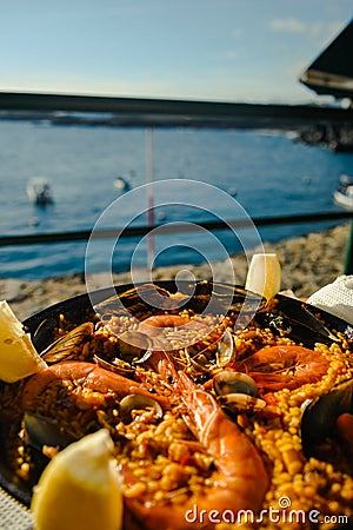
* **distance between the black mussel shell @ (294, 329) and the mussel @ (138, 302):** 5.4 inches
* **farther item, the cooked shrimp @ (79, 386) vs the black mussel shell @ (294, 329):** The black mussel shell
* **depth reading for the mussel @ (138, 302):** 24.6 inches
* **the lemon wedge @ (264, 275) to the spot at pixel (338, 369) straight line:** 5.4 inches
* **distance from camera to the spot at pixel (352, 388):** 18.4 inches
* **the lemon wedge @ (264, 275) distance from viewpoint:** 25.4 inches
